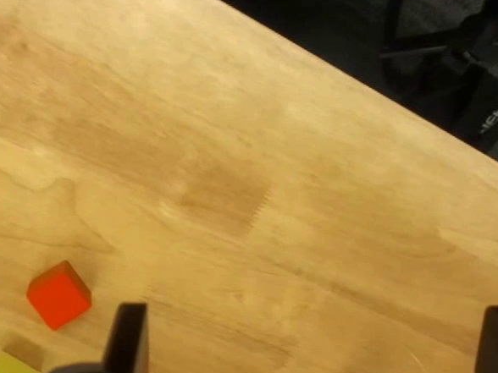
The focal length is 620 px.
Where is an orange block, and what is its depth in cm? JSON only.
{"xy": [59, 295], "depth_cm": 42.5}
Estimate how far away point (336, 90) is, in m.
0.448
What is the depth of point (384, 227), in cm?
48.4
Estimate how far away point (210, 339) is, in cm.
48.5
